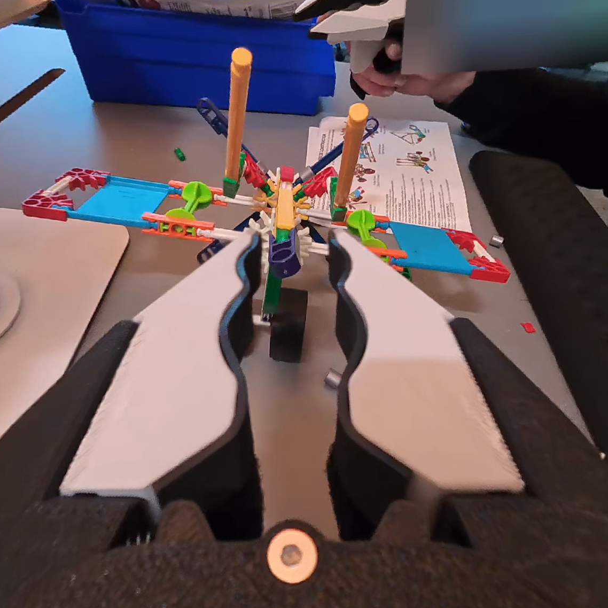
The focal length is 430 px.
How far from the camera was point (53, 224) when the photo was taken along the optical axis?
33.2 centimetres

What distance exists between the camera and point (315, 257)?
341 millimetres

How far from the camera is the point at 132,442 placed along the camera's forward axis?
0.229ft

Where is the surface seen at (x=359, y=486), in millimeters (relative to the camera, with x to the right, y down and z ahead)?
(9, 31, 76)

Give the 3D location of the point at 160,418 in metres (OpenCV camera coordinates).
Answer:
(-0.024, 0.019, 0.074)

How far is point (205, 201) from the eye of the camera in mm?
266

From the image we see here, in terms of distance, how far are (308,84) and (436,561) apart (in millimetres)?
515

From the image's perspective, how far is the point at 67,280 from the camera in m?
0.294

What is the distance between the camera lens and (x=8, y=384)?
9.41 inches

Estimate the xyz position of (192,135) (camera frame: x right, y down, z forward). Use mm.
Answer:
(-122, -184, 456)

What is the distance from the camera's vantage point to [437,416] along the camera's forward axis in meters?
0.074

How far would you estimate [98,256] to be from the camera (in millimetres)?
313

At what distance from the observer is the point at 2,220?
1.079ft
